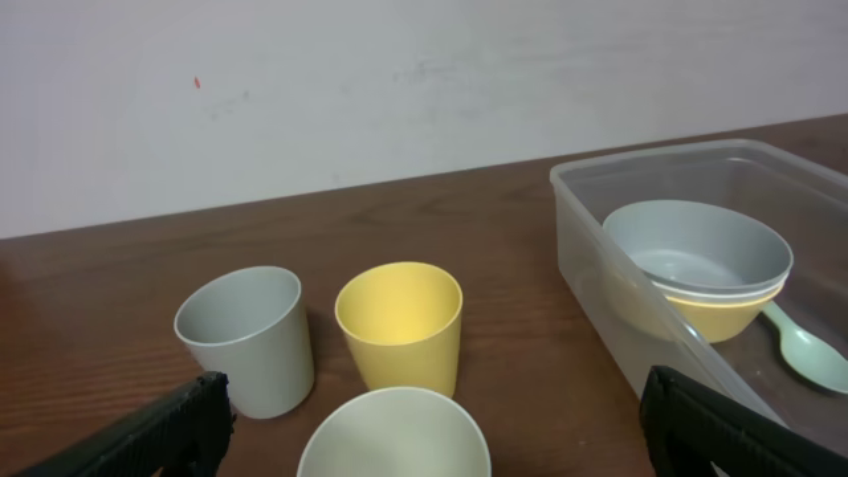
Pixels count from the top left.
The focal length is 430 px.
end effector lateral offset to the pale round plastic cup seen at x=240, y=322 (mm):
left: 133
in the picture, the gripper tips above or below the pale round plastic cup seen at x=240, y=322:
below
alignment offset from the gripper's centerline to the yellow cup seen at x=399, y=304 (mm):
left: 19, then down: 100
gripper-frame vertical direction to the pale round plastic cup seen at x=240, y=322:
down
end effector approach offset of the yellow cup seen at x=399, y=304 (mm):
179
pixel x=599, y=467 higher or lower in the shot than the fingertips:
lower
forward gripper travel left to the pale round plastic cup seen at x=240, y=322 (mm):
178
